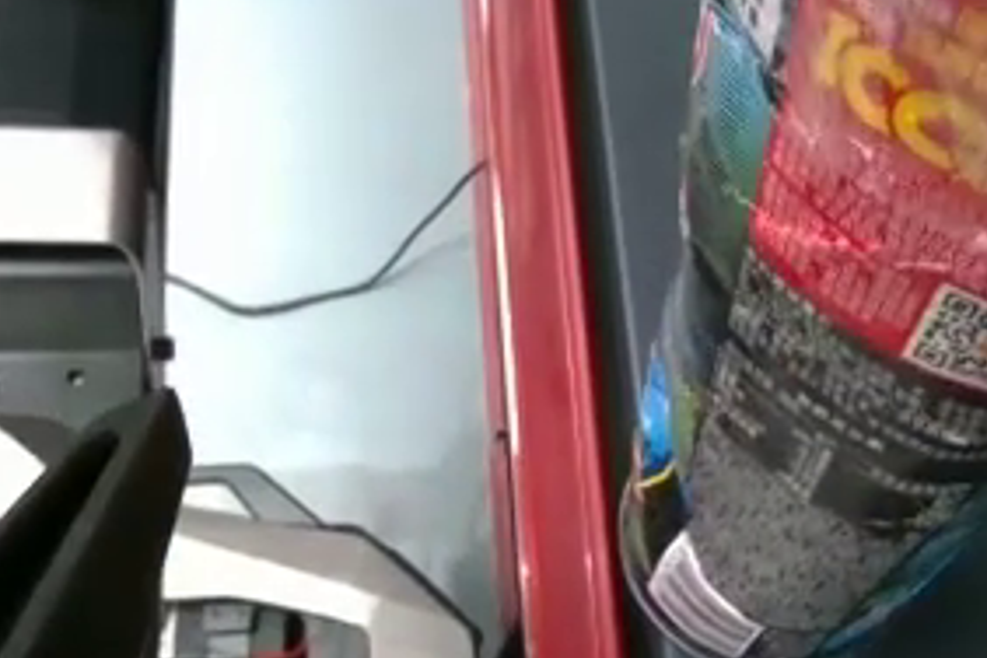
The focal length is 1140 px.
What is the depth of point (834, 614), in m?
0.19
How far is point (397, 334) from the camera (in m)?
1.29
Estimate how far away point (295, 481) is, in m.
1.25
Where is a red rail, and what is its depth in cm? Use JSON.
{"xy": [540, 474], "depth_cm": 29.6}
